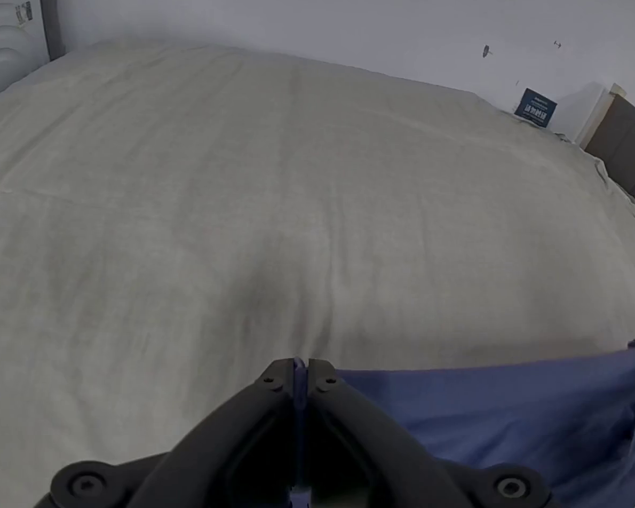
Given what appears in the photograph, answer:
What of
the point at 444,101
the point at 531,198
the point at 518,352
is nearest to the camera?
the point at 518,352

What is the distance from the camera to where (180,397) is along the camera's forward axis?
213mm

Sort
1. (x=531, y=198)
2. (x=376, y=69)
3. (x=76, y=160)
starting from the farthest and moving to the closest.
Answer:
1. (x=376, y=69)
2. (x=531, y=198)
3. (x=76, y=160)

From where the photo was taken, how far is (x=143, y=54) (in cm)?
63.5

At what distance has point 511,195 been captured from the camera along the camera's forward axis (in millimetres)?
491

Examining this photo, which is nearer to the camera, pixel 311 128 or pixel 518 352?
pixel 518 352

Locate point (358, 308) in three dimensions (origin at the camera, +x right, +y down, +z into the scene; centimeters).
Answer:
(4.1, 5.4, 29.6)

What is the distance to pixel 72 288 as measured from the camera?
235 millimetres

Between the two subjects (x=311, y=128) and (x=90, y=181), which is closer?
(x=90, y=181)

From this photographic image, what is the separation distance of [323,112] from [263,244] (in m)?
0.34

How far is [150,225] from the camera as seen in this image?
11.81 inches

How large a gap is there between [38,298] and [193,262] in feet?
0.58

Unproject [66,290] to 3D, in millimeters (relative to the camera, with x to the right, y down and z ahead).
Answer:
(-249, 42, 232)

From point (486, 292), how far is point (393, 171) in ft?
0.74

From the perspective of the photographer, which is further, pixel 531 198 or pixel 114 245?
pixel 531 198

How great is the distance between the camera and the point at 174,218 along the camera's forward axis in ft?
1.02

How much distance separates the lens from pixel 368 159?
0.45 m

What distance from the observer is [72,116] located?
0.40 meters

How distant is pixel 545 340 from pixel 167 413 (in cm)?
42.7

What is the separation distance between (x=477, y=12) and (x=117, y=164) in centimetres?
107.3

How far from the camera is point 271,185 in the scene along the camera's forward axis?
0.37 metres

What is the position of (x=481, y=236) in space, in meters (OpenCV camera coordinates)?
(0.238, -0.022, 0.399)

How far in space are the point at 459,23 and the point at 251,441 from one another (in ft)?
3.65
